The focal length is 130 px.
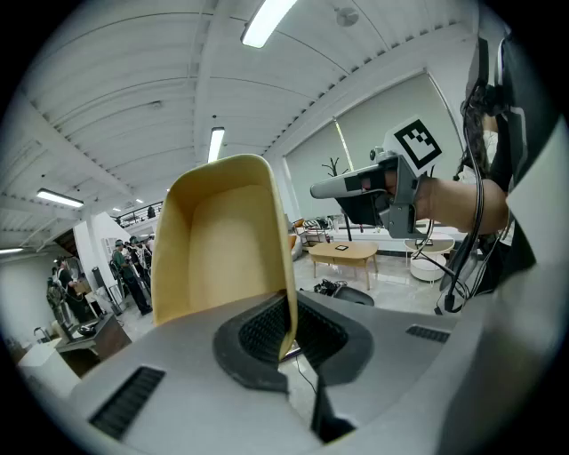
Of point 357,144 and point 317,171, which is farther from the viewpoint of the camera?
point 317,171

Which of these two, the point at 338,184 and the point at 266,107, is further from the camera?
the point at 266,107

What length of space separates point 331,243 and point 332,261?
44.1cm

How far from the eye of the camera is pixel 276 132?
8.780 ft

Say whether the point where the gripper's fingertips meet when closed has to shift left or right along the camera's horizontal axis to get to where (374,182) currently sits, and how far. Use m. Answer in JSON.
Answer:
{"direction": "right", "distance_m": 0.114}

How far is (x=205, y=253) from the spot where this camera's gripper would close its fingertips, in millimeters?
115

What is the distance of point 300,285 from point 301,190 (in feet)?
7.689

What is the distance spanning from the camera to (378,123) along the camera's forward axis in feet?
5.068

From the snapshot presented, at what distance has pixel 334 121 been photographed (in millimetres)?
2048

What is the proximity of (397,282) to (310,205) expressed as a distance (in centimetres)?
248.8

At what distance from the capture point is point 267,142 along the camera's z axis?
301.0 centimetres

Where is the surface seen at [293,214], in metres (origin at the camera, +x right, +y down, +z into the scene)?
(0.230, -0.338, 3.711)

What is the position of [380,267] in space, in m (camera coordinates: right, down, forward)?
(1.417, 0.615, 1.702)

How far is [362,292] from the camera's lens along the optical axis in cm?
127.1

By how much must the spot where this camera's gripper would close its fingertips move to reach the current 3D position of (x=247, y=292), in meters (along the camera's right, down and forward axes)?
(-0.049, 0.018, 0.022)

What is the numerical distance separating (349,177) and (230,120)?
2564mm

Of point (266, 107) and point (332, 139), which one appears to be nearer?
point (266, 107)

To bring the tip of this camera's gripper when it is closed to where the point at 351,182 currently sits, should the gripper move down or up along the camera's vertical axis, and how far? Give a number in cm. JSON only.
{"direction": "up", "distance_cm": 11.4}

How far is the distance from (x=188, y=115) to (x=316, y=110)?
2.102 metres

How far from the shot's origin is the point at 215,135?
160.6 centimetres

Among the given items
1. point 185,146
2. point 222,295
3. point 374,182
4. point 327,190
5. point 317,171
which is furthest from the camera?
point 317,171

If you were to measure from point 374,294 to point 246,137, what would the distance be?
137.34 inches

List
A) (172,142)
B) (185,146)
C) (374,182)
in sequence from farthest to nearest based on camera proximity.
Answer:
(185,146), (172,142), (374,182)

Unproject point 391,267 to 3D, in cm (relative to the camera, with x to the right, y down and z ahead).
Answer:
(154.6, 59.0, 161.3)

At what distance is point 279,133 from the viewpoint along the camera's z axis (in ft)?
9.024

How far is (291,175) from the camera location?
3.474 m

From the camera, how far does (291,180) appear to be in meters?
3.538
